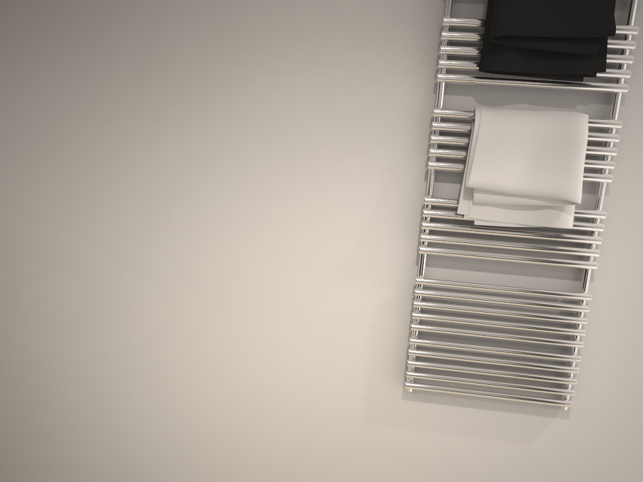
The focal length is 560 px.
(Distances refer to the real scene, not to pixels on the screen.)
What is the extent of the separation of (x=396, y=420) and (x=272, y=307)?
51cm

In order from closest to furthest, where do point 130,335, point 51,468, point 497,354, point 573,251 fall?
point 573,251
point 497,354
point 130,335
point 51,468

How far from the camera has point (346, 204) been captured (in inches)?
62.1

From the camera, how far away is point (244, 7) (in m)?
1.50

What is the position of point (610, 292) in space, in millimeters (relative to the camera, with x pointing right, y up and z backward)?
(799, -192, -1538)

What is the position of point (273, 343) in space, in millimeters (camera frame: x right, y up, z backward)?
(-146, -368, -1691)

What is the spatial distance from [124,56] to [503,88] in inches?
41.3

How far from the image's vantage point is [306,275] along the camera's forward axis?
5.36 feet

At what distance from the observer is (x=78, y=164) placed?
1650 mm

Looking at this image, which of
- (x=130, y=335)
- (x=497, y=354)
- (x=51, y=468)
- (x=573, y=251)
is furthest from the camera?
(x=51, y=468)

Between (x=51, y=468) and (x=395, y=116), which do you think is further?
(x=51, y=468)

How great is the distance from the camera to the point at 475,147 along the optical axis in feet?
4.65

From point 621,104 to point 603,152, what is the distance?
0.45ft

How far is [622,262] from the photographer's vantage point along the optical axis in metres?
1.52

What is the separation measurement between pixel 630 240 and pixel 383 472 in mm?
998

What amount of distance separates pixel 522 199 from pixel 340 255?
0.52 m

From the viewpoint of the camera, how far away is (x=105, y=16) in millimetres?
1552

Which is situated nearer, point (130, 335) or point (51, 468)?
point (130, 335)

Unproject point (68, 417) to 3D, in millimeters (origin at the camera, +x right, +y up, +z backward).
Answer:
(-835, -643, -1834)

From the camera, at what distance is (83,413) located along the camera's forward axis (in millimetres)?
1822

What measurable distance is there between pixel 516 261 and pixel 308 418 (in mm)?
790

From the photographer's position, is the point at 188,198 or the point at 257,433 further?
the point at 257,433

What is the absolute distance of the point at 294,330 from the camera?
167cm
